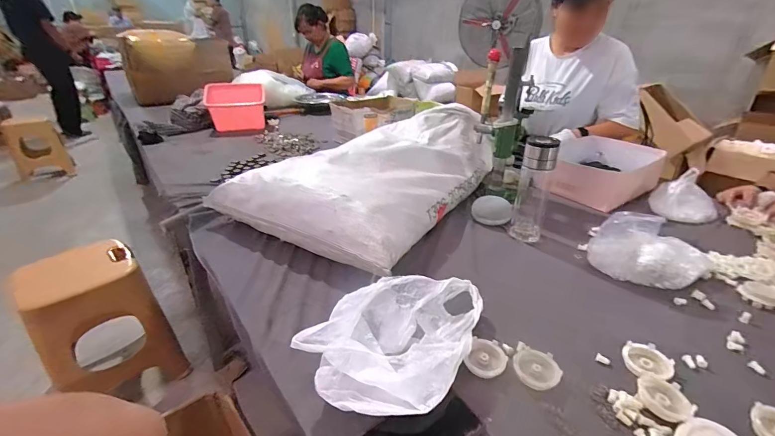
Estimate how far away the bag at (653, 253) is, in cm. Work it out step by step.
Edges: (587, 243), (712, 269)
Actual size ≈ 24.3 cm
Apparent size = √((712 - 587)² + (269 - 243)²) = 128 px
Focal length ≈ 360 px
Distance from the camera = focal length · actual size / apparent size = 360 · 24.3 / 128 = 68.3 cm
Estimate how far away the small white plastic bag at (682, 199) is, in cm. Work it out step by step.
Edges: (656, 214), (705, 191)
Actual size ≈ 13.5 cm
Apparent size = √((705 - 656)² + (214 - 191)²) = 54 px
Distance from the camera = focal length · actual size / apparent size = 360 · 13.5 / 54 = 90.0 cm
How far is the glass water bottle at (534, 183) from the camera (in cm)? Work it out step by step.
Edges: (544, 136), (522, 242)
Actual size ≈ 24.0 cm
Apparent size = √((544 - 522)² + (242 - 136)²) = 108 px
Distance from the camera = focal length · actual size / apparent size = 360 · 24.0 / 108 = 80.0 cm
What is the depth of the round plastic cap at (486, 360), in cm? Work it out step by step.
Edges: (469, 351), (506, 367)
Actual size ≈ 5.7 cm
Apparent size = √((506 - 469)² + (367 - 351)²) = 40 px
Distance from the camera = focal length · actual size / apparent size = 360 · 5.7 / 40 = 51.3 cm
